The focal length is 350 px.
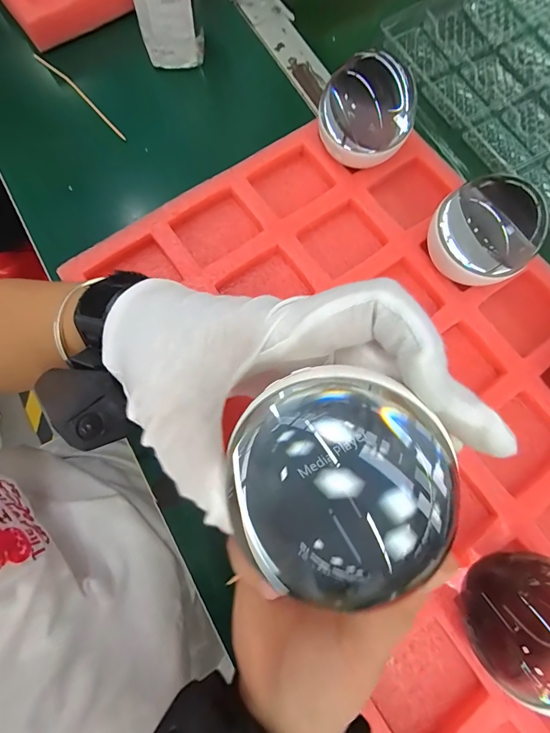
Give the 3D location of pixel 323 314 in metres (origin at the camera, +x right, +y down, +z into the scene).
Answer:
(0.017, -0.018, 0.121)

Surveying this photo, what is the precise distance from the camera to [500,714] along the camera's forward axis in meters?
0.218

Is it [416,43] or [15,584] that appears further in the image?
[416,43]

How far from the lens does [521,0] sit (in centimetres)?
41.3

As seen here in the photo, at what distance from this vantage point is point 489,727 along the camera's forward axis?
0.707 ft

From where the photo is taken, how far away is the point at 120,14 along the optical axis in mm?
368

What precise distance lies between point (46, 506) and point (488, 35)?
668 millimetres

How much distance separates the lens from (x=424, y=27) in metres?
0.390

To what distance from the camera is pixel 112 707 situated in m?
0.195

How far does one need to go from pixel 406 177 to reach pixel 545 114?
0.682ft

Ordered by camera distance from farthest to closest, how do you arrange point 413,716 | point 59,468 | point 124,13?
point 124,13 > point 59,468 > point 413,716

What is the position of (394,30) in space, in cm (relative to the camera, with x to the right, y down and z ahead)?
(13.0, -36.6, 37.9)

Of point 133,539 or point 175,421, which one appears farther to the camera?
point 133,539

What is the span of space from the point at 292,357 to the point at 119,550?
0.846ft

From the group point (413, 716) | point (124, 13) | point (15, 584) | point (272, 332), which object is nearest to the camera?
point (272, 332)

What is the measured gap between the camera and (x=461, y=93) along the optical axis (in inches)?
14.82

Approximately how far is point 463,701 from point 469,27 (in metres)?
0.638

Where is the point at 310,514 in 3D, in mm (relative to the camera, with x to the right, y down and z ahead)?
(11, 45, 107)

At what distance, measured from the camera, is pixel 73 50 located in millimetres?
371

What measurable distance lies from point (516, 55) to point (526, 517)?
0.492m

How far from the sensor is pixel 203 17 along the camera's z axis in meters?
0.362

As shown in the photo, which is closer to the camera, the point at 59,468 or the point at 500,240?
the point at 500,240

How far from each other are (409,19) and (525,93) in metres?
0.150
